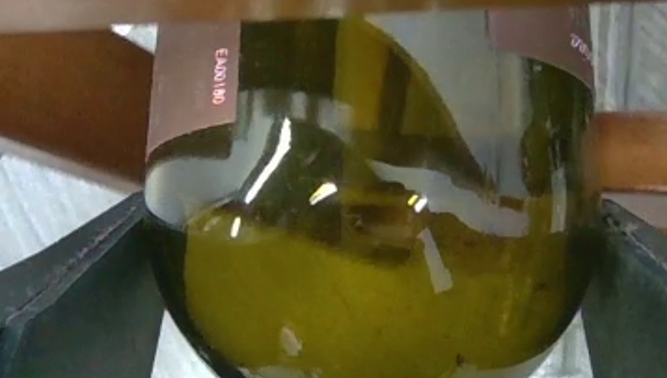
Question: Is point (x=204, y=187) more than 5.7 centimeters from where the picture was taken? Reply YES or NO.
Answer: YES.

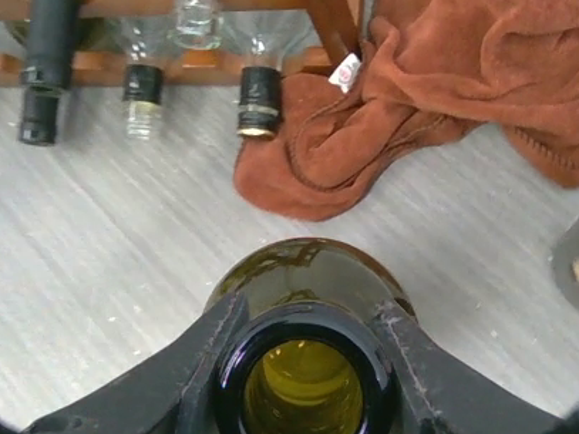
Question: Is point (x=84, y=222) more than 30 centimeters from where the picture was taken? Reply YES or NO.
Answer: YES.

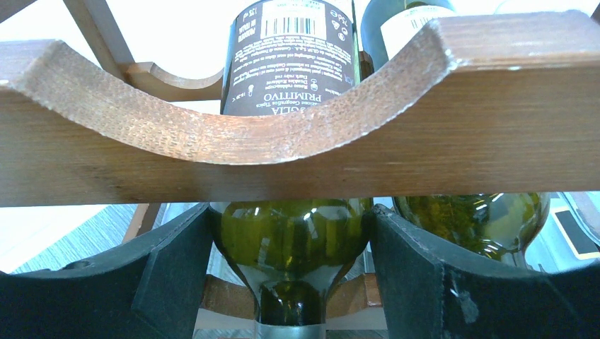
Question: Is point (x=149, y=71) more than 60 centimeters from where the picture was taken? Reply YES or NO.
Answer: NO.

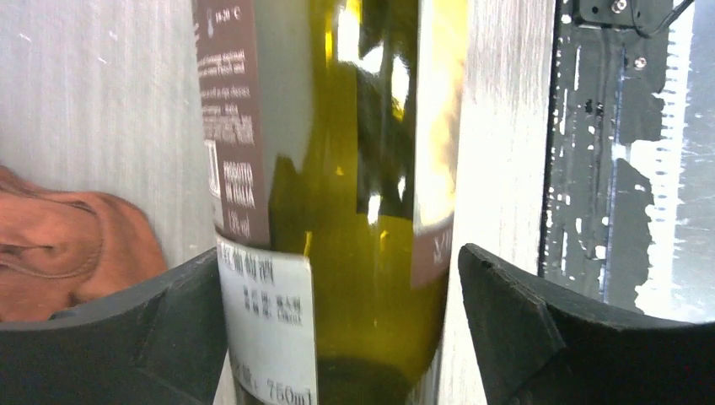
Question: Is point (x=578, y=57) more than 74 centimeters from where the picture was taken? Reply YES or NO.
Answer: NO.

